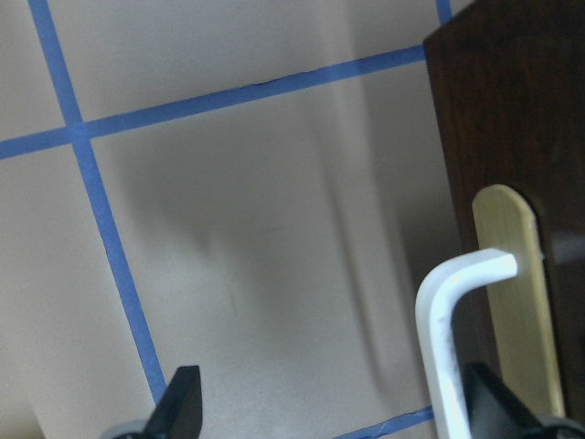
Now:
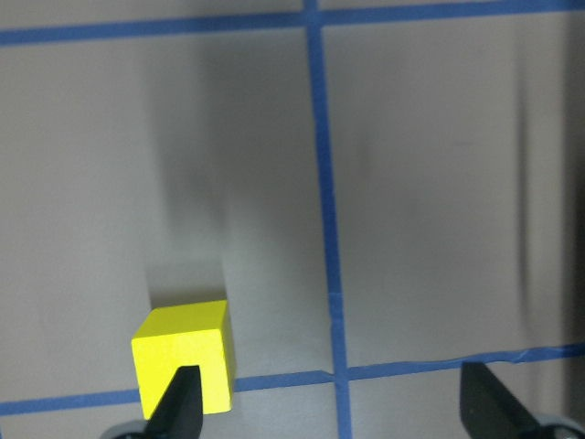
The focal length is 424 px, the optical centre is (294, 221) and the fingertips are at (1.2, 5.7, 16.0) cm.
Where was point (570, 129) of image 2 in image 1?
[385, 193]
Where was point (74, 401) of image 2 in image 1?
out of view
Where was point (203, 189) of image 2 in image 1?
out of view
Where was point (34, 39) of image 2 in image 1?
out of view
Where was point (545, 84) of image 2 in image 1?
[346, 153]
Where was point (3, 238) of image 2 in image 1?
out of view
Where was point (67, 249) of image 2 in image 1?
out of view
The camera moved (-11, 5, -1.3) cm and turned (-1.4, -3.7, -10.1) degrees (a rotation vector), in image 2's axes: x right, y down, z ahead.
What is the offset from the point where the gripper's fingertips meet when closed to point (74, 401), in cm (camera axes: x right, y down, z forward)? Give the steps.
Same point in image 1: out of view, so can't triangulate
Estimated depth: about 28.8 cm
Right of the camera = (x - centre x) * depth / focal length = (74 - 294) * 28.8 / 424 = -14.9 cm
Down from the camera = (y - centre y) * depth / focal length = (401 - 221) * 28.8 / 424 = 12.2 cm
From the fingertips = (right, down, depth) - fingertips = (-14.9, 12.2, 28.8) - (1.2, 5.7, 16.0) = (-16.1, 6.5, 12.8) cm
If I closed now, would that point be between the fingertips? no
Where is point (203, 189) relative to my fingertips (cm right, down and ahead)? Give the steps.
Same point in image 1: out of view, so can't triangulate
Estimated depth: about 27.5 cm
Right of the camera = (x - centre x) * depth / focal length = (203 - 294) * 27.5 / 424 = -5.9 cm
Down from the camera = (y - centre y) * depth / focal length = (189 - 221) * 27.5 / 424 = -2.1 cm
From the fingertips = (right, down, depth) - fingertips = (-5.9, -2.1, 27.5) - (1.2, 5.7, 16.0) = (-7.1, -7.8, 11.5) cm
If I closed now, would that point be between the fingertips? no
